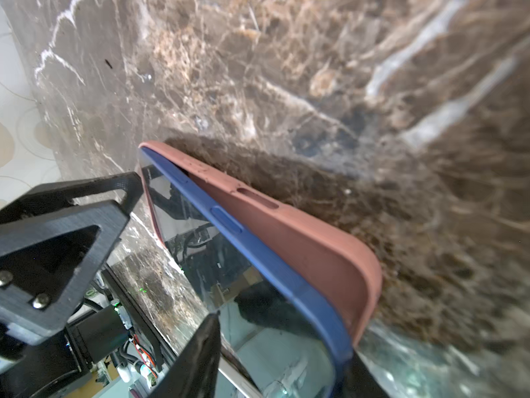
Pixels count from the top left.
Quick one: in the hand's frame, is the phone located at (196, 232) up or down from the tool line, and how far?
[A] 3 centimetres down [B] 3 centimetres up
B
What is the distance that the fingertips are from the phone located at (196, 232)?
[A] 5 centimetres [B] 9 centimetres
A
